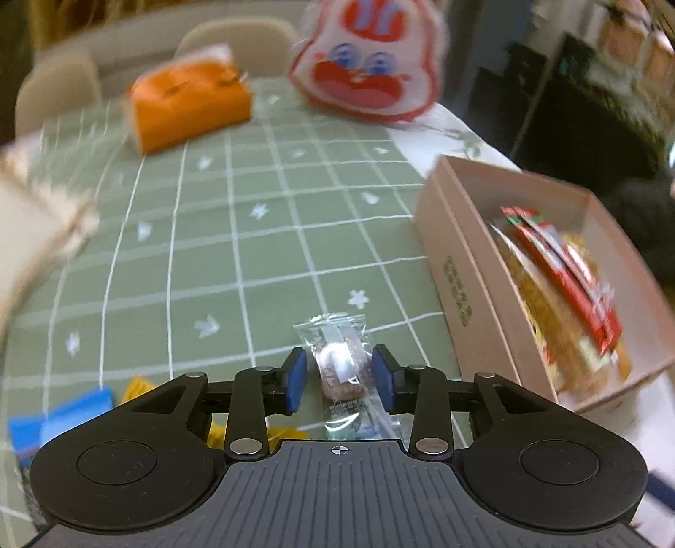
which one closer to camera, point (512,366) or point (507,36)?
Point (512,366)
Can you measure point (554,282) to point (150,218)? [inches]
12.8 inches
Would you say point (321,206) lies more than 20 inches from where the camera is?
No
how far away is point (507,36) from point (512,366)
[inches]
106.9 inches
